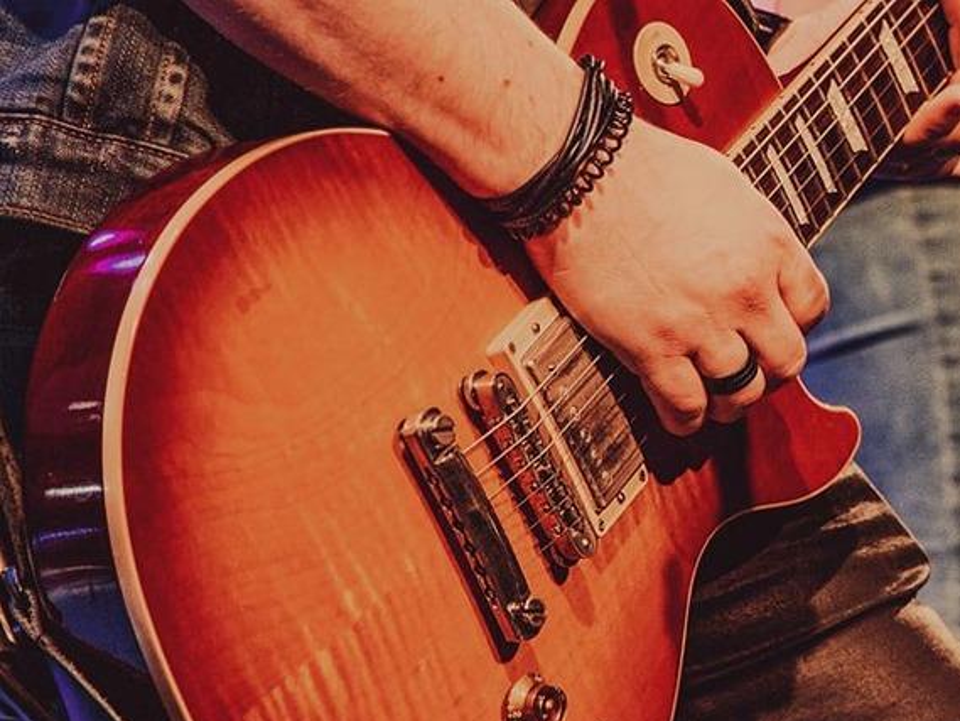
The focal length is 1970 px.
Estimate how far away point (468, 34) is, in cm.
73.7
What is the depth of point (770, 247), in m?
0.809
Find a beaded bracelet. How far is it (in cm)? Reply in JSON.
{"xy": [571, 159], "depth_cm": 76.2}
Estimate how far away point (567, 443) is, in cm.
77.2
